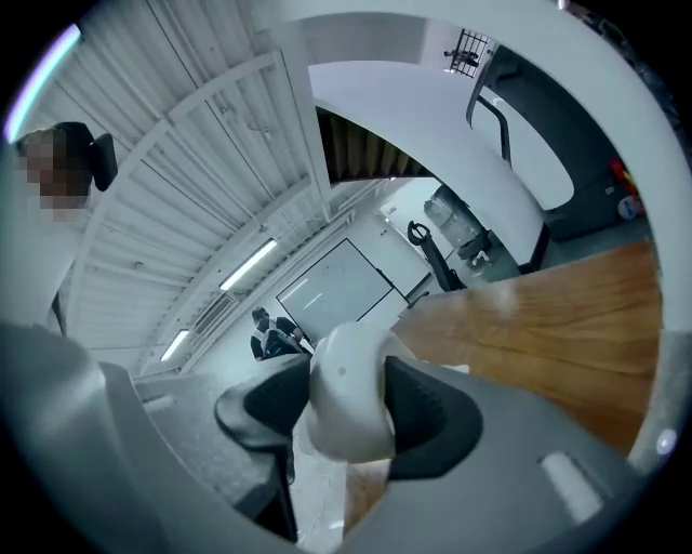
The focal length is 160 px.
nearest to cam (pixel (231, 301)|pixel (303, 171)) = Pixel (303, 171).
deeper of pixel (305, 200) and pixel (427, 275) = Pixel (427, 275).
pixel (436, 212) range from camera = 213 centimeters.
